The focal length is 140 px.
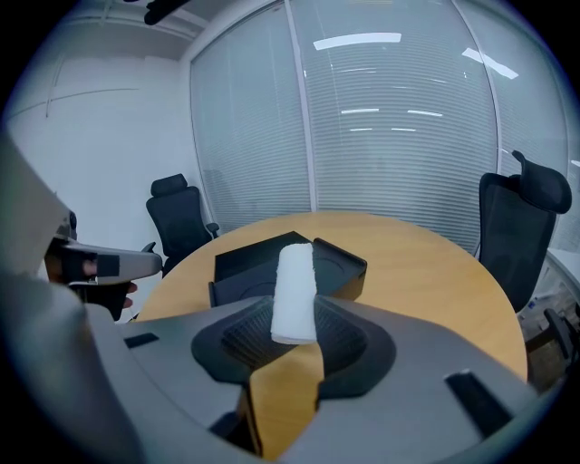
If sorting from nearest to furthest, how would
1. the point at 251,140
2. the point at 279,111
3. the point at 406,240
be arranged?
the point at 406,240 < the point at 279,111 < the point at 251,140

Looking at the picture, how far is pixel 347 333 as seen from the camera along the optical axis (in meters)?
0.064

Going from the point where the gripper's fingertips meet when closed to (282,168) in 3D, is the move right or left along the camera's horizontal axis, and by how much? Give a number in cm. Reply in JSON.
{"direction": "left", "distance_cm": 5.4}

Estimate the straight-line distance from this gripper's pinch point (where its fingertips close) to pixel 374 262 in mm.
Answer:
301

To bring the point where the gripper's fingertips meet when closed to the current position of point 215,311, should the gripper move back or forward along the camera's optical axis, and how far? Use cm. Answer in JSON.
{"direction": "back", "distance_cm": 3.9}

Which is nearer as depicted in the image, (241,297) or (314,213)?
(241,297)

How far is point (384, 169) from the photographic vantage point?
1.823 feet

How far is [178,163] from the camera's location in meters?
1.028

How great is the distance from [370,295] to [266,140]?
0.901 meters

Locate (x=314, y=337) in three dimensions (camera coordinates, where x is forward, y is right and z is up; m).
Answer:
(0.094, 0.018, -0.086)

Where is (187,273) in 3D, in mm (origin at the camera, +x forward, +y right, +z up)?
(341, -314, -125)

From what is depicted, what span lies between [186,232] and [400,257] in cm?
149.5

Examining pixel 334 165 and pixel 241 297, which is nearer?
pixel 241 297

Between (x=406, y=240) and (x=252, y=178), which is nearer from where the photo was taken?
(x=406, y=240)

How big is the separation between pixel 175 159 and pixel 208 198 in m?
0.535

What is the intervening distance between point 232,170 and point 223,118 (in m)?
0.414

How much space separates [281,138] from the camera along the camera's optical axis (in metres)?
0.700

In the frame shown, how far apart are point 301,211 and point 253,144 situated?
1.779 ft

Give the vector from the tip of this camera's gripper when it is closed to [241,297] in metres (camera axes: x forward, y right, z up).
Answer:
(0.073, -0.066, -0.043)

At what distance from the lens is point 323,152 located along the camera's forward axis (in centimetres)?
64.6

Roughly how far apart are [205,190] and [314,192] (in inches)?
42.58

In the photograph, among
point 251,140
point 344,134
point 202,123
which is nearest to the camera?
point 344,134

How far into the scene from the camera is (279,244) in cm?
39.0

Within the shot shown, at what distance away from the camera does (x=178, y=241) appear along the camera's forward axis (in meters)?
1.052

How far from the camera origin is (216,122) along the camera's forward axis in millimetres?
818

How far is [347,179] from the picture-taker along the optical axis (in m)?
0.654

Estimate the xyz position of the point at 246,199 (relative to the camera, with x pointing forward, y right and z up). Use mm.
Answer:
(999, -346, 240)
